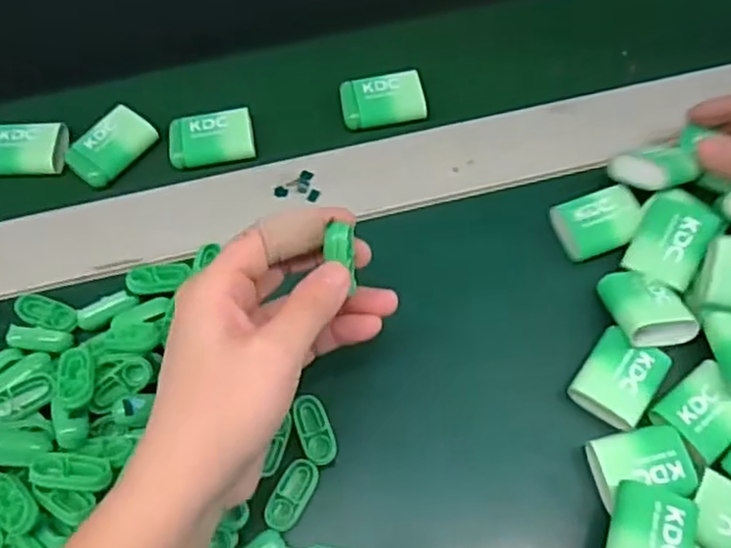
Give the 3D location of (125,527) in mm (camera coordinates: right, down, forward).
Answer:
(-83, 87, 242)

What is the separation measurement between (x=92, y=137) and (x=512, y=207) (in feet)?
0.838

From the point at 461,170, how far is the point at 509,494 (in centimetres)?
18.5

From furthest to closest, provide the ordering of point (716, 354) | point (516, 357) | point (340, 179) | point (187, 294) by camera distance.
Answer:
point (340, 179) > point (516, 357) > point (716, 354) > point (187, 294)

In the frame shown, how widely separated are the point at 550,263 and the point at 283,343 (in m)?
0.190

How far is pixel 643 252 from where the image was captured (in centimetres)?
37.0

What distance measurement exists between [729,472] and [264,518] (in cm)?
21.6

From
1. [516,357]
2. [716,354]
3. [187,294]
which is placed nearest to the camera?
[187,294]

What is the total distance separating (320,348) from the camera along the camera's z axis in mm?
315

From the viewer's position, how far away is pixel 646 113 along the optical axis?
0.418m

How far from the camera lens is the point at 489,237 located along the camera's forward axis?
40.2cm

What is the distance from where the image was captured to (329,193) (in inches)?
16.25

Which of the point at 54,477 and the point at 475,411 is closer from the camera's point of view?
the point at 54,477

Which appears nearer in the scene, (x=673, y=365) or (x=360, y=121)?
(x=673, y=365)

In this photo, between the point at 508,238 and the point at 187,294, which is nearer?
the point at 187,294

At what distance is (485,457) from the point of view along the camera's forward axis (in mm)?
362

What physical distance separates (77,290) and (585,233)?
27.8 cm

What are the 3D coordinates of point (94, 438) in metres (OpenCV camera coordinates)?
(-0.127, 0.077, 0.329)

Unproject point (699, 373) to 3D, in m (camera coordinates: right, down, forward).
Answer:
(0.164, 0.049, 0.345)

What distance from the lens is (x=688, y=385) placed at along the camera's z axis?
0.342m

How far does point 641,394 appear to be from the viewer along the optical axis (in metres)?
0.340

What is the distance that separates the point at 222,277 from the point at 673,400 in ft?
0.733

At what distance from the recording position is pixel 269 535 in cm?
32.2
